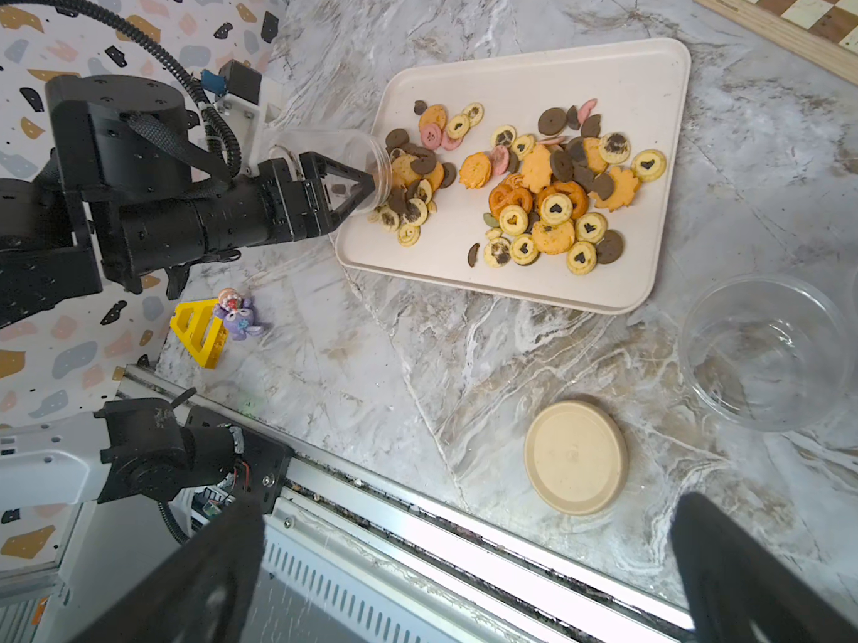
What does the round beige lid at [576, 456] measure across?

roughly 8.4 centimeters

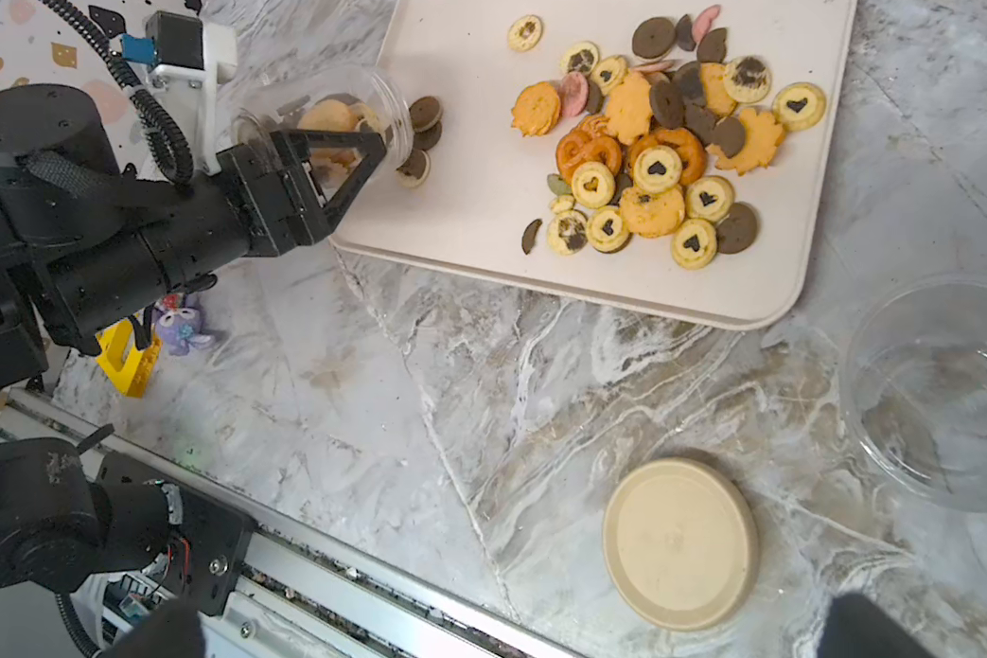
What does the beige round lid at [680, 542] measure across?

roughly 8.4 centimeters

